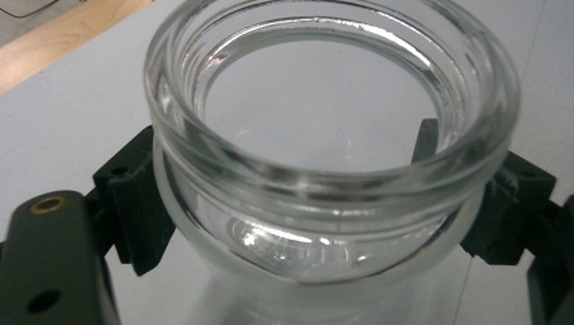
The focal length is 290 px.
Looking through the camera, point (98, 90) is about 20.2 cm away.
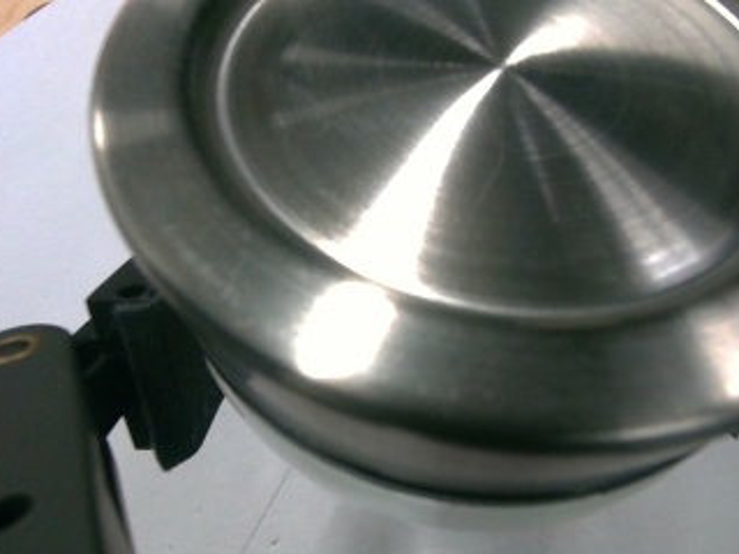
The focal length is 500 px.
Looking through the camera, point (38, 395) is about 6.6 cm away.
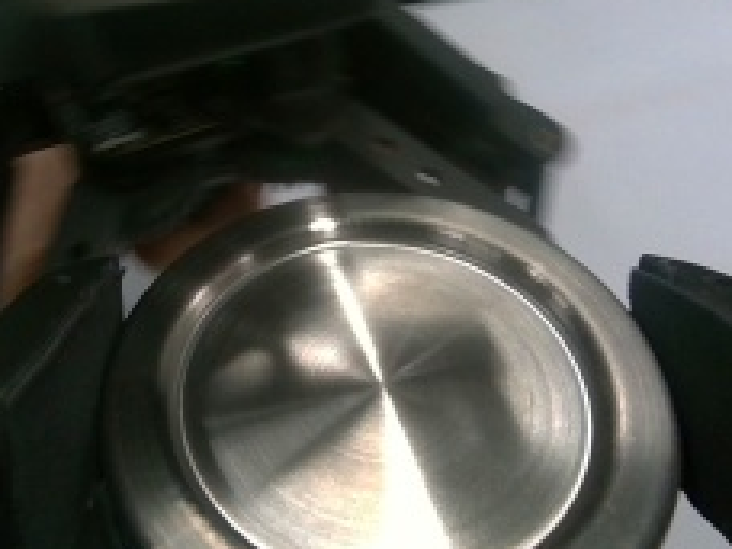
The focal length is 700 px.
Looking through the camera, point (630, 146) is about 38.8 cm away.
